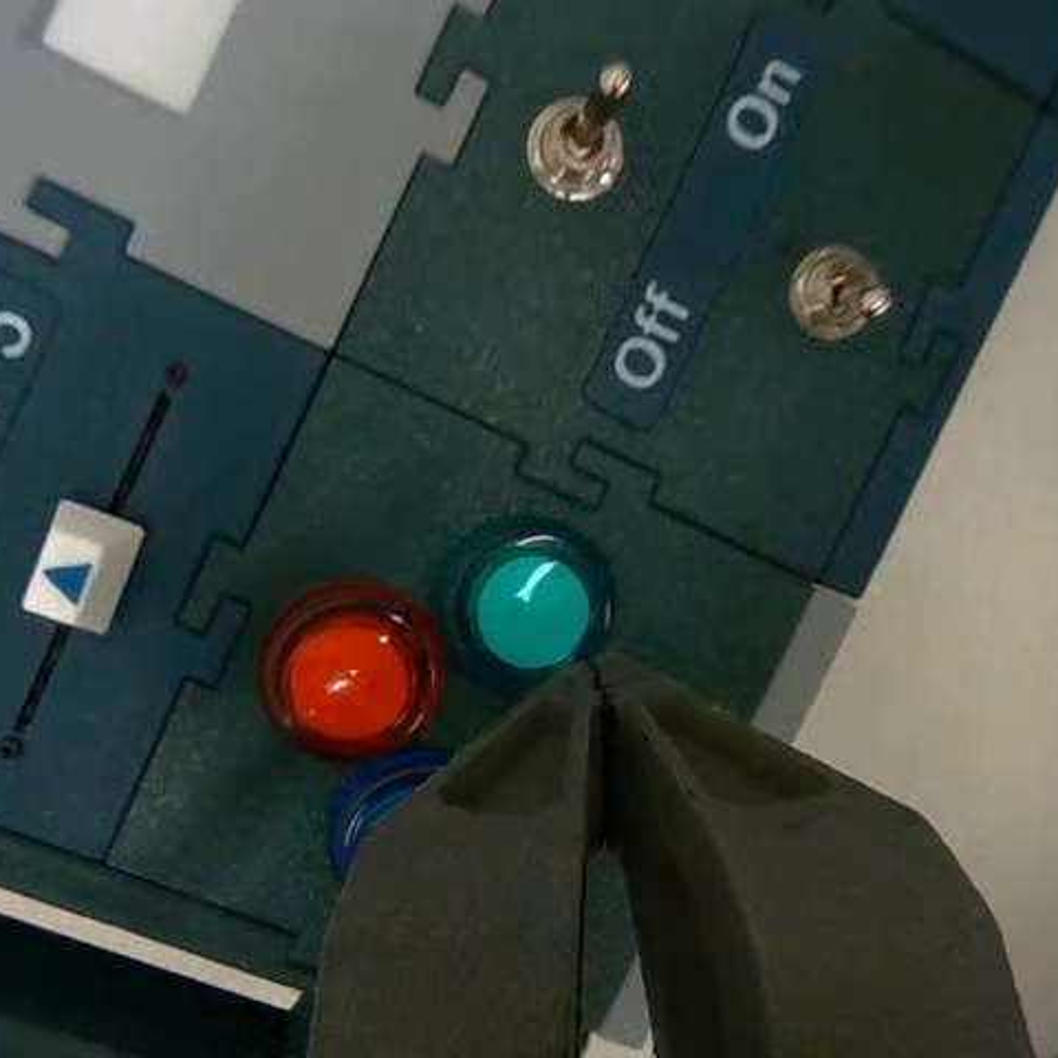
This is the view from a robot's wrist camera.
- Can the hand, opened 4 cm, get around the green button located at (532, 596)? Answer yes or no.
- yes
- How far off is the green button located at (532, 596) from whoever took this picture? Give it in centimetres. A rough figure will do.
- 17 cm.
